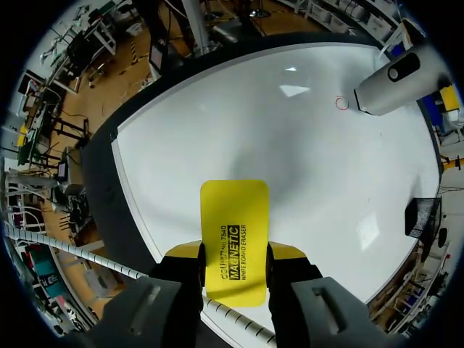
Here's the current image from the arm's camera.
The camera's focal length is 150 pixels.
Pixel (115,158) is 0.0cm above the table.
